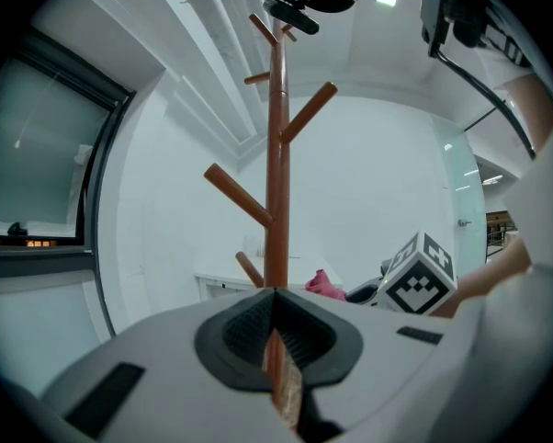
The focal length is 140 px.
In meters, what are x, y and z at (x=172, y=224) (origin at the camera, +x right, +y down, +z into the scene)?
(-0.545, 0.017, 0.622)

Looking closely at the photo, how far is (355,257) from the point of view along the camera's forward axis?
1057 millimetres

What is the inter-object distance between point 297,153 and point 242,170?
1.805 ft

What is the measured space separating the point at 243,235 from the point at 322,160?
1022 mm

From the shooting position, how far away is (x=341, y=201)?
110.1 cm

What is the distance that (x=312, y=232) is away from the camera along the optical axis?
45.33 inches

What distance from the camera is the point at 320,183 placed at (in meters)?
1.149

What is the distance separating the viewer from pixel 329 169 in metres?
1.135

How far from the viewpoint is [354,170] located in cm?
108.3

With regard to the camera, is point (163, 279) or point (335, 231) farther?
point (335, 231)

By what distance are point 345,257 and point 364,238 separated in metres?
0.223

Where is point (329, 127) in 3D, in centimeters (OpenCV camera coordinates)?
(51.9, -92.1, 115.8)

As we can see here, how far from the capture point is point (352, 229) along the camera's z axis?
1.071m

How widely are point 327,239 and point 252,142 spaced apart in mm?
1203

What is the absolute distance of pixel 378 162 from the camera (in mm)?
1028

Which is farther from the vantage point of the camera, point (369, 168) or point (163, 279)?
point (369, 168)

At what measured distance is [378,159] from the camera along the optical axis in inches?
40.51

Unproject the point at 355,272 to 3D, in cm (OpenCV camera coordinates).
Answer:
(67.6, 43.4, 105.1)

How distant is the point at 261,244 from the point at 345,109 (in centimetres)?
164.0

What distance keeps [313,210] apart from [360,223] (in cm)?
41.0
